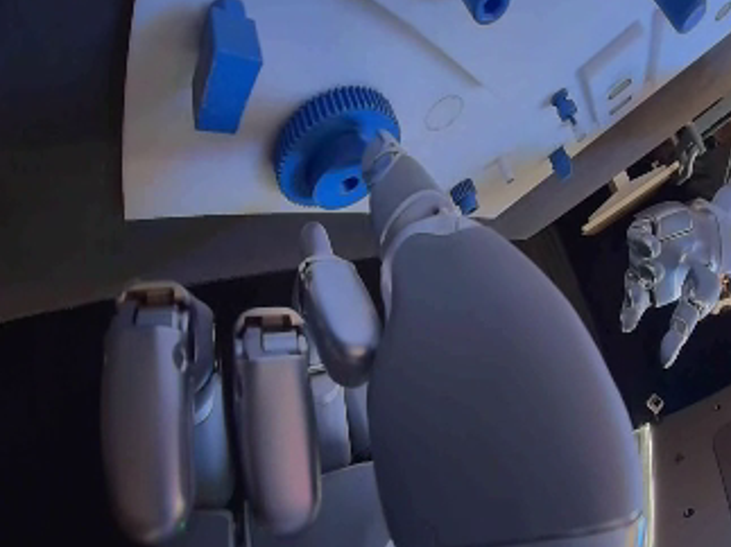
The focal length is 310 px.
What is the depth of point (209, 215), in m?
0.137
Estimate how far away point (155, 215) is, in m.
0.115
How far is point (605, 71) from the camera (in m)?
0.164
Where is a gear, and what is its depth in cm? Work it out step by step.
Location: (333, 148)
Edge pixels: (298, 205), (367, 86)
Size in the image = sqrt((367 - 298)^2 + (205 - 86)^2) = 138 px
Actual size ≈ 5.4 cm
Distance = focal length * actual size / size in the image = 310 * 5.4 / 138 = 12.1 cm
